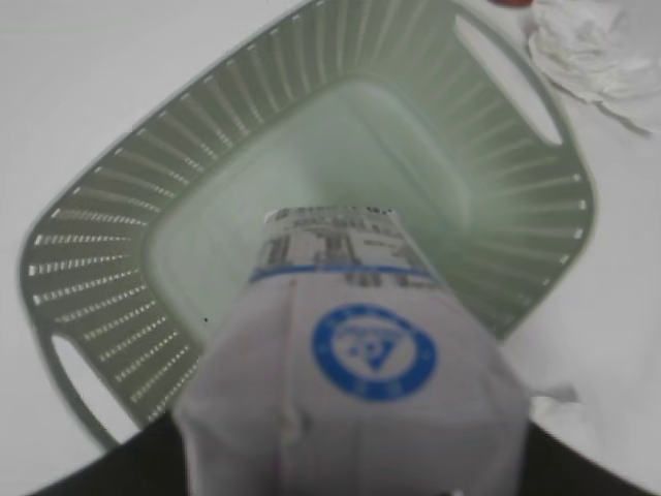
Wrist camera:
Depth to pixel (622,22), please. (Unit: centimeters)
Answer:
Looks like 29.1 centimeters.
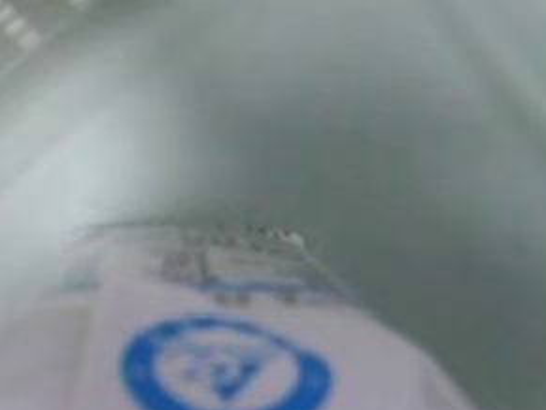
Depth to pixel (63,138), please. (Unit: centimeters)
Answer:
Looks like 15.7 centimeters.
